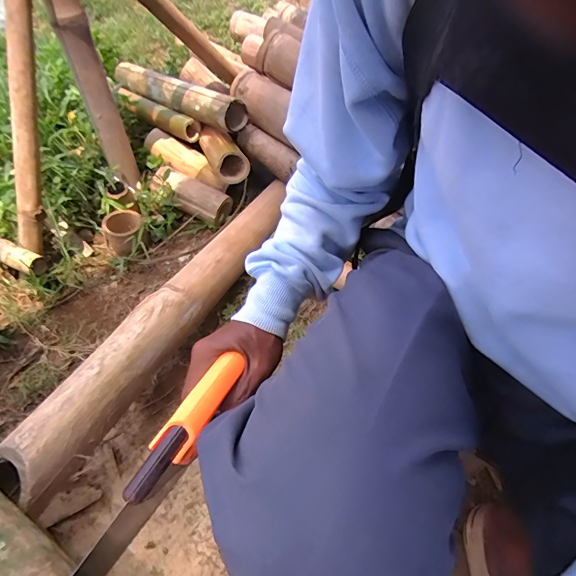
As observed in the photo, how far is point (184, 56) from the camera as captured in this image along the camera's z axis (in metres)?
1.15

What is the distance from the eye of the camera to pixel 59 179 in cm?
81.3

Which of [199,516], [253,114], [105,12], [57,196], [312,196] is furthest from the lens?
[105,12]

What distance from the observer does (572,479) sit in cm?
30.4

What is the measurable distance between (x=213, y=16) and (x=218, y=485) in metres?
1.62

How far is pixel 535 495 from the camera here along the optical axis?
325mm

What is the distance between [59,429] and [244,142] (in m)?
0.68

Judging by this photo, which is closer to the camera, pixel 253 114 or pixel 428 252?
pixel 428 252

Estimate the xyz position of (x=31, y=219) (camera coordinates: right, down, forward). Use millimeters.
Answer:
(-463, -124, 704)

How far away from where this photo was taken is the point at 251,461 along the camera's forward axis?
0.19m

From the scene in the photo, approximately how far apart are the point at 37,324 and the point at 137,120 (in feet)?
1.80

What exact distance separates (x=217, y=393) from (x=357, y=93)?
0.27m

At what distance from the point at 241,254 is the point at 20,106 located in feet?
1.43

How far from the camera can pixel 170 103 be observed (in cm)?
92.4

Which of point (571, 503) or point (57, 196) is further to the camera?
point (57, 196)

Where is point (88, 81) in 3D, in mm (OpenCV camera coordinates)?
(-367, -381, 718)

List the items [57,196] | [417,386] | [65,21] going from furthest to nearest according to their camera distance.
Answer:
[57,196]
[65,21]
[417,386]

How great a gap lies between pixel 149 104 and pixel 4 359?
25.88 inches

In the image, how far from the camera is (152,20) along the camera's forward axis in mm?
1333

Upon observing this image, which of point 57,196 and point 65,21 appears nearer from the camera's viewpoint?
point 65,21

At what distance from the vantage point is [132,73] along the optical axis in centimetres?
100.7

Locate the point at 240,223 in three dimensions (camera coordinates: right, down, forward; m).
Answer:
(-0.099, -0.135, 0.808)

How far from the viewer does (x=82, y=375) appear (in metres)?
0.52
